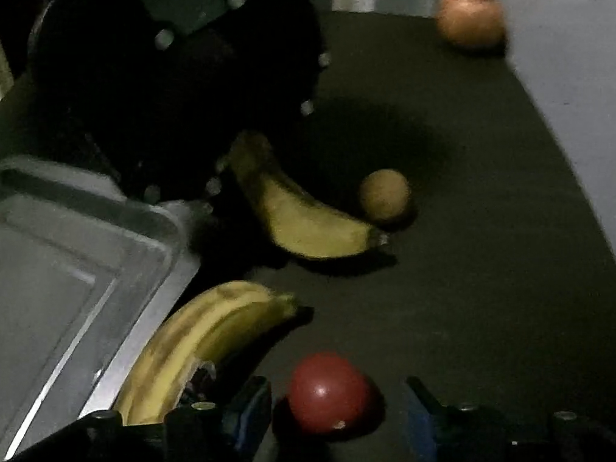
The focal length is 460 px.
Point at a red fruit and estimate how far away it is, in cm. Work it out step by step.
Position in the image: (331, 395)
Opposite edges: (302, 360), (350, 426)
Size in pixels = √((350 - 302)² + (426 - 360)²) = 82 px
Physical size ≈ 3.0 cm
Distance from the camera = focal length · physical size / size in pixels = 460 · 3.0 / 82 = 16.8 cm
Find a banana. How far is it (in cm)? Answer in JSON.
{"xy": [301, 225], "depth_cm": 20.4}
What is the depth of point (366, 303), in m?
0.208
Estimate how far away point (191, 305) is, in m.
0.166
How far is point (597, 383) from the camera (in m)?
0.188
